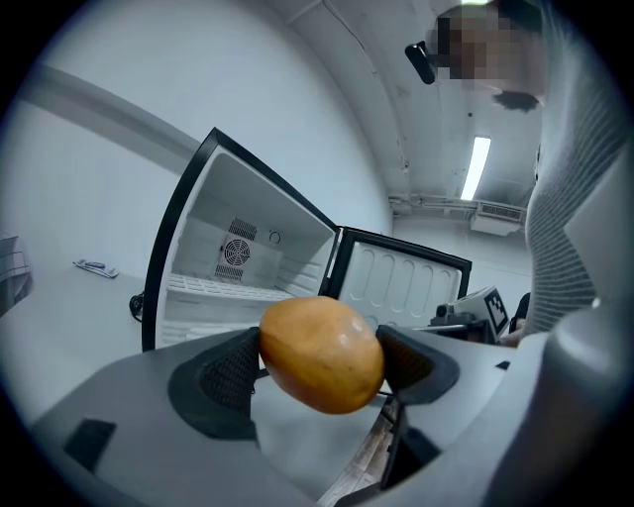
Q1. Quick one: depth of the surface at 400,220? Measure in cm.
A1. 345.7

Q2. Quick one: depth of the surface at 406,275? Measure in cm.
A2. 38.5

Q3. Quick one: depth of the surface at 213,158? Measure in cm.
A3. 17.7

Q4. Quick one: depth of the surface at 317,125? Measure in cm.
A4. 107.9

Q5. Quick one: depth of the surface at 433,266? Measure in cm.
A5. 36.9

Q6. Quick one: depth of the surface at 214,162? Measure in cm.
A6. 20.1

